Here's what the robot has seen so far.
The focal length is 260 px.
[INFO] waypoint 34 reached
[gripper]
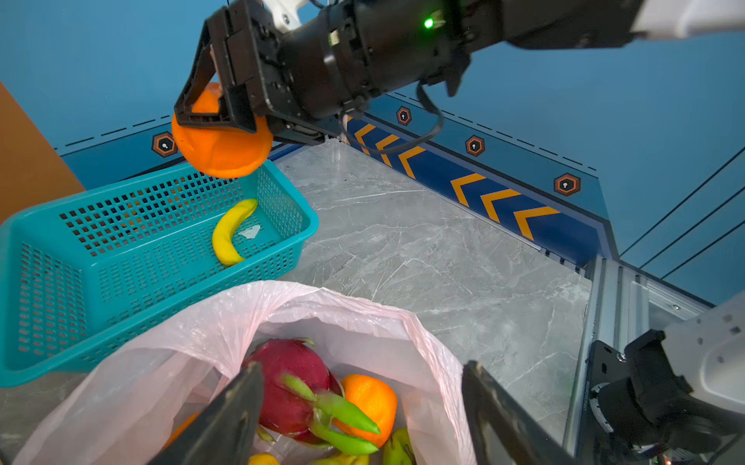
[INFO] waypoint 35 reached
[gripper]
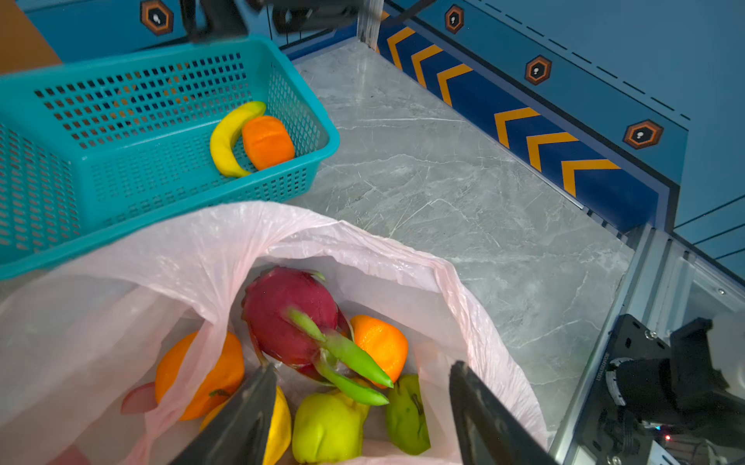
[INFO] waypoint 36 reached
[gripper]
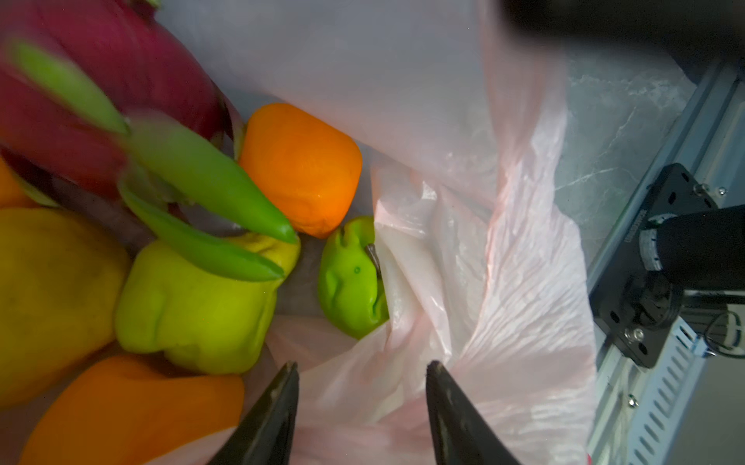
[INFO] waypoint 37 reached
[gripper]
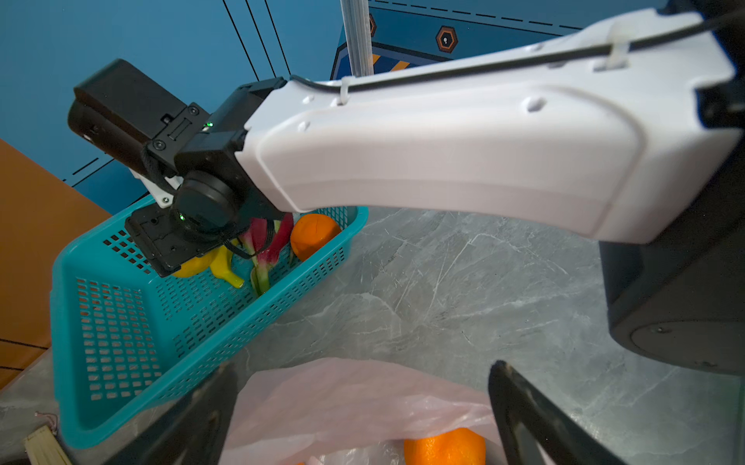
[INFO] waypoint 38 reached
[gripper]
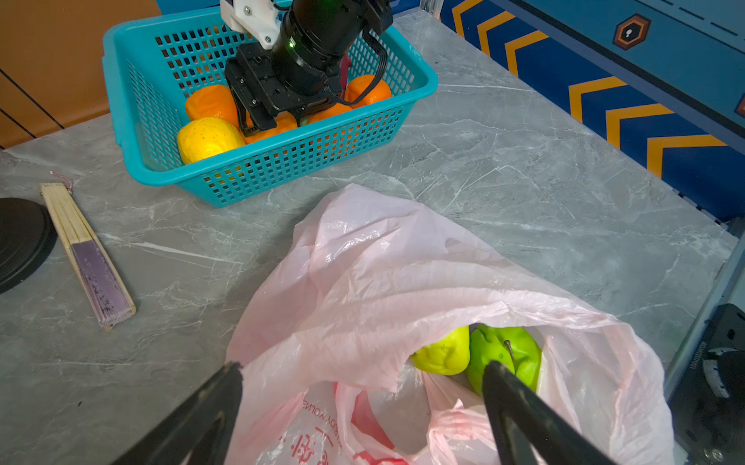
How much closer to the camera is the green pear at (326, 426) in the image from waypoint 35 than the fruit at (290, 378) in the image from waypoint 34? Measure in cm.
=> 4.0 centimeters
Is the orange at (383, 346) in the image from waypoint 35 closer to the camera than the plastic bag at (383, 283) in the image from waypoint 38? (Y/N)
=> N
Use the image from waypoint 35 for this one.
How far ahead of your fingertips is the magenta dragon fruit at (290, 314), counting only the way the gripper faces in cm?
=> About 12.0 centimeters
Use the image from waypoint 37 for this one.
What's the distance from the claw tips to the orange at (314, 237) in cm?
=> About 26.9 centimeters
